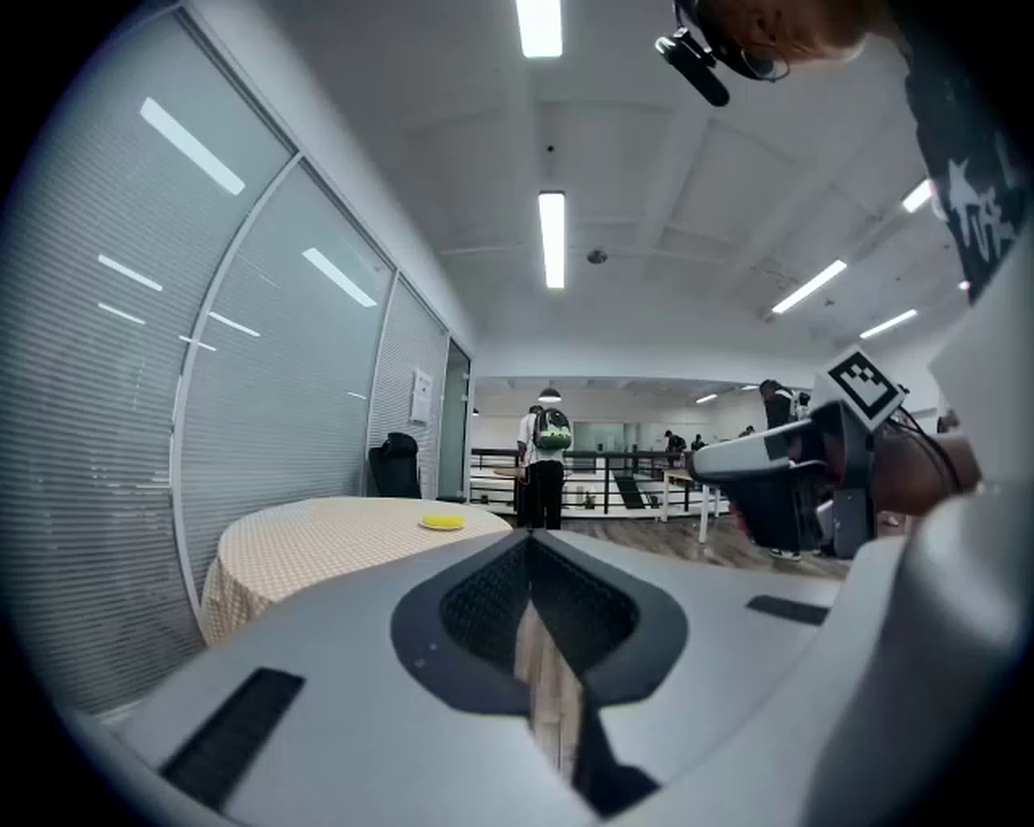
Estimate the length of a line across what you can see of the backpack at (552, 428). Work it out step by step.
Real size ≈ 36.0 cm
Edges: (552, 409), (552, 449)
Size in the image = 449 - 409 = 40 px
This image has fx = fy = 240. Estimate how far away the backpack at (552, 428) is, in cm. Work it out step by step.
Depth = focal length · real size / size in the image = 240 · 36.0 / 40 = 216.0 cm
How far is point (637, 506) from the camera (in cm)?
377.5
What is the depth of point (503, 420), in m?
4.000
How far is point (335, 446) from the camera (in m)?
1.190
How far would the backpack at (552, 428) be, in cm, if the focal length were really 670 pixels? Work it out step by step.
Depth = focal length · real size / size in the image = 670 · 36.0 / 40 = 603.0 cm
